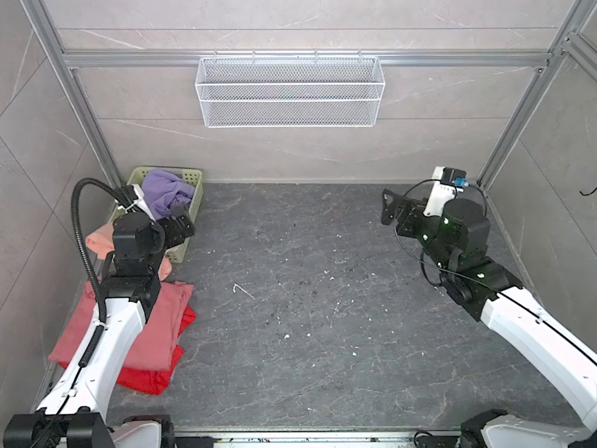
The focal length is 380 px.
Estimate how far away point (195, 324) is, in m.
0.927
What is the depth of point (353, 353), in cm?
88.8
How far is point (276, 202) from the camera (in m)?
1.186
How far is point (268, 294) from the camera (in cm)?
98.1
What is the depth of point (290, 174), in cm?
123.4
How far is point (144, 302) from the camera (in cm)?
58.2
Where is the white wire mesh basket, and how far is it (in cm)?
(234, 96), 95.3 cm
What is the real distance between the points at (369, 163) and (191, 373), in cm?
78.8
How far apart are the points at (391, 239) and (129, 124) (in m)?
0.815
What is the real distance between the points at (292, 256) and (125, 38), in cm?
68.3
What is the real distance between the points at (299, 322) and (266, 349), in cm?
10.1
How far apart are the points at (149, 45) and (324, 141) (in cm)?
53.3
